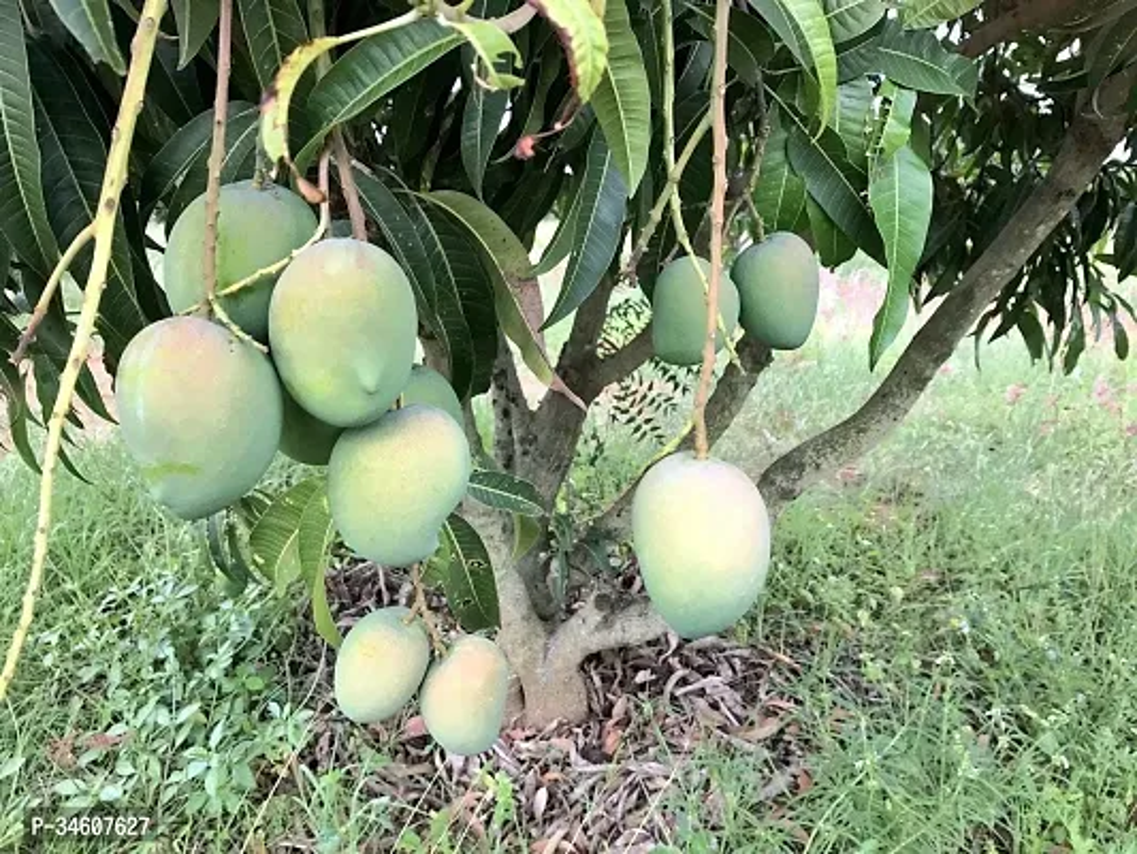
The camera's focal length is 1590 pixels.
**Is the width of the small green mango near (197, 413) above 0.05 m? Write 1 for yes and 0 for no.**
1

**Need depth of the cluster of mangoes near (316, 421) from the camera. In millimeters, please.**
Roughly 978 mm.

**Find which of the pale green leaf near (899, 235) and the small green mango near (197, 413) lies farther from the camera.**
The pale green leaf.

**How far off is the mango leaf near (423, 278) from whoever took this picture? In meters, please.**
Roughly 1.121 m.

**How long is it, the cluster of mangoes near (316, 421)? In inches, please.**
Roughly 14.0 in.

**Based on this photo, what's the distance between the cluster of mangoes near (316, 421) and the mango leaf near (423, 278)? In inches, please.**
Roughly 7.2 in.

